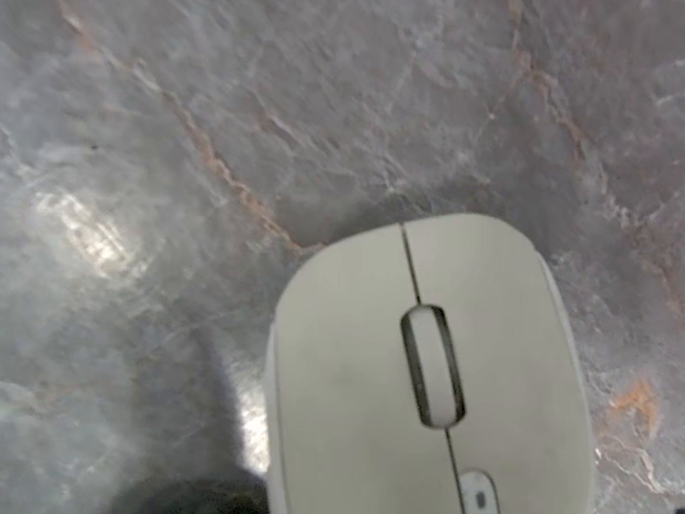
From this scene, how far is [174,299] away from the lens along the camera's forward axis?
105 millimetres

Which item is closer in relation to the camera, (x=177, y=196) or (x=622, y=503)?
(x=177, y=196)

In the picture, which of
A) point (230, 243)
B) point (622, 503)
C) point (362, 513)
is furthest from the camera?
point (622, 503)

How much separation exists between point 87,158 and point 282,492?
0.07 metres

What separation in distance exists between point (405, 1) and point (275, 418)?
7.6cm

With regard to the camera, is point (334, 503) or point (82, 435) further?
point (82, 435)

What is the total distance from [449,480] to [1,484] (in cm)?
9.5

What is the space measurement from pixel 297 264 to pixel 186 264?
0.071 feet

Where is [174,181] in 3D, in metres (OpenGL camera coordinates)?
(-0.031, 0.013, -0.099)

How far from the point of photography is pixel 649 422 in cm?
12.0

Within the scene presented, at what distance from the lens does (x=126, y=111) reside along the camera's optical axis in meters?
0.10

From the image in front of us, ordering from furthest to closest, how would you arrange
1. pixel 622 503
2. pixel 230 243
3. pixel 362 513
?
pixel 622 503 → pixel 230 243 → pixel 362 513

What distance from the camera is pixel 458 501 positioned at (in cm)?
8.2

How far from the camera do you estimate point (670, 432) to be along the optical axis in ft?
0.40

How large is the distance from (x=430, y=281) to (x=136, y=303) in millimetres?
60

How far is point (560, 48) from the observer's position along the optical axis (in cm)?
9.4

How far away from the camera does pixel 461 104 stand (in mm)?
97

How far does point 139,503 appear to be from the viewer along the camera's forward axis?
4.61 inches

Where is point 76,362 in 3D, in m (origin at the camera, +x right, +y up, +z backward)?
(-0.052, -0.020, -0.108)

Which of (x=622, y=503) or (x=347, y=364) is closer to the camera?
(x=347, y=364)

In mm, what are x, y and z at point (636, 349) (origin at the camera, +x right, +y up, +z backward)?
(80, -23, -114)

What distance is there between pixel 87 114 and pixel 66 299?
0.110ft

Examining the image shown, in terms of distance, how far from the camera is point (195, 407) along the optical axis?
0.11m
